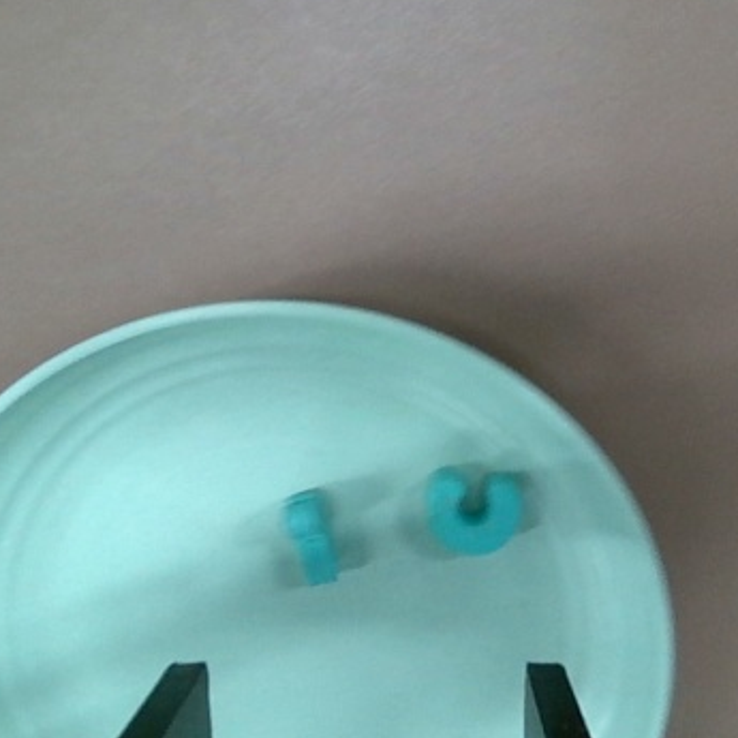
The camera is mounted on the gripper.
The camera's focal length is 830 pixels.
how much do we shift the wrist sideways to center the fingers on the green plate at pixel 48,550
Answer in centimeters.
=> 8.7 cm to the left
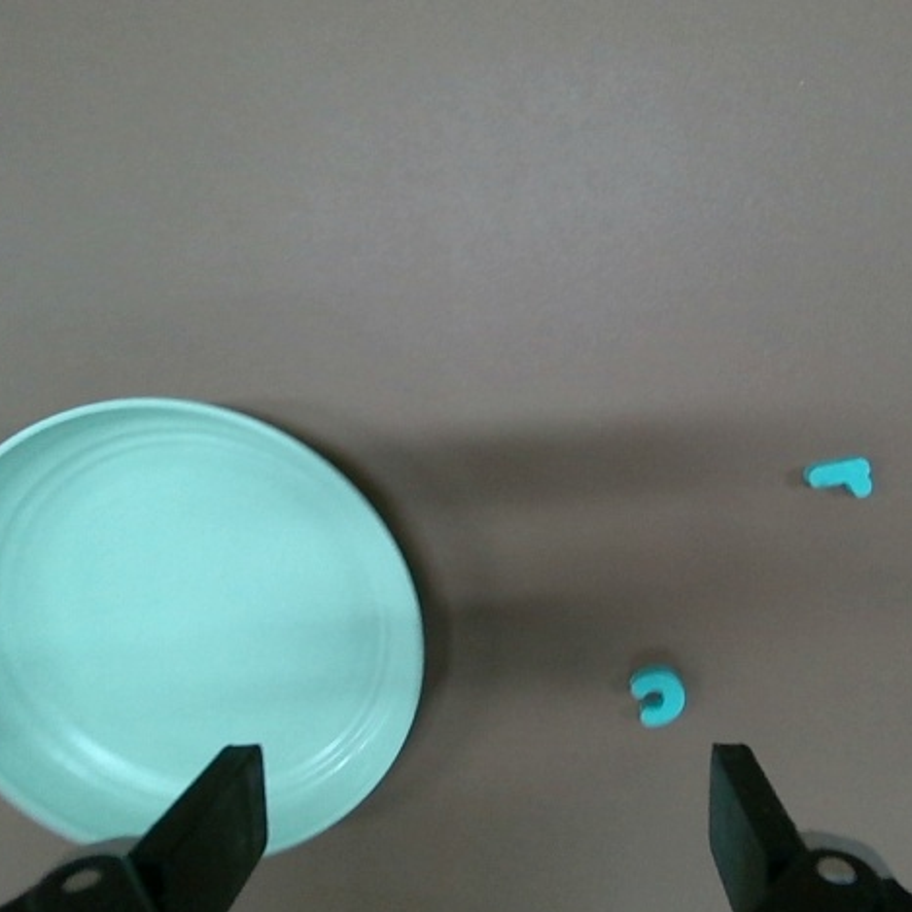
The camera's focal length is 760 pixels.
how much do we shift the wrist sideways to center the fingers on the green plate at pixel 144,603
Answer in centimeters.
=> 15.4 cm to the left
